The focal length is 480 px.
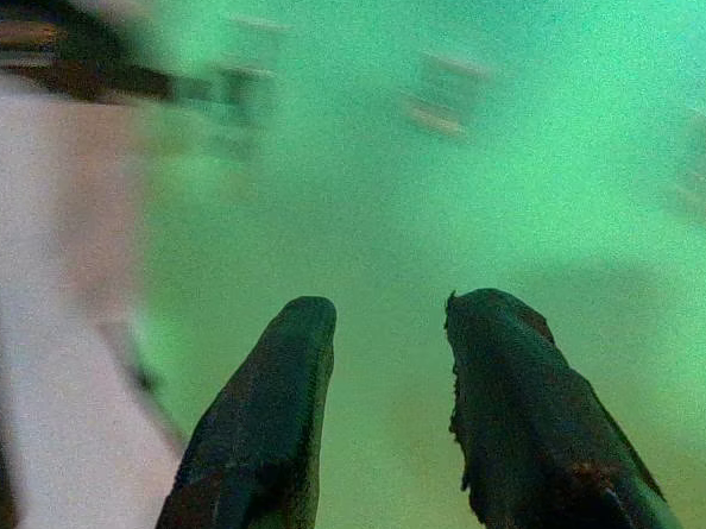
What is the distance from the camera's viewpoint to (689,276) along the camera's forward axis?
14.9 centimetres

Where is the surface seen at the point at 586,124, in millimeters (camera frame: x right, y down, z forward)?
(75, -45, 155)

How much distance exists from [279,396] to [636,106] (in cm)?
14.0

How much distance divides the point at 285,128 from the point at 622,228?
147mm

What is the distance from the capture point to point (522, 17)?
157 mm

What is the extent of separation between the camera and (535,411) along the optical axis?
0.064 m

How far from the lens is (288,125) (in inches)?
8.82

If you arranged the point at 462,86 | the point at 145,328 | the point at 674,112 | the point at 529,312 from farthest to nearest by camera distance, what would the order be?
the point at 145,328
the point at 462,86
the point at 674,112
the point at 529,312

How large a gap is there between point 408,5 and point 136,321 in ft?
0.958

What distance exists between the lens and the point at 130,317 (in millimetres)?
361

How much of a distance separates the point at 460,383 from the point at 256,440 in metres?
0.050

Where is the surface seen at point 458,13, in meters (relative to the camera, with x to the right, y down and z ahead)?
(0.037, -0.088, 0.168)

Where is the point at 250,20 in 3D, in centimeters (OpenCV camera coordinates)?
(-4.7, -11.1, 21.8)

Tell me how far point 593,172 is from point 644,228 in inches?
0.94

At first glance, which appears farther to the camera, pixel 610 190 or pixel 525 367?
pixel 610 190

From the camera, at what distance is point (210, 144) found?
10.04 inches

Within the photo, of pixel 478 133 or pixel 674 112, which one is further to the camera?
pixel 478 133

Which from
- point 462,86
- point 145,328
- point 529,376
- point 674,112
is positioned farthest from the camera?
point 145,328

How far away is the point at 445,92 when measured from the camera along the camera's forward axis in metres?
0.178

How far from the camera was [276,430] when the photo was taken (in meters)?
0.063

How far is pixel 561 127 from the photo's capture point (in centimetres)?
15.9

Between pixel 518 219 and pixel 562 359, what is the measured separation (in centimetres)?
10.9

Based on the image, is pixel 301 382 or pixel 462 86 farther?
pixel 462 86
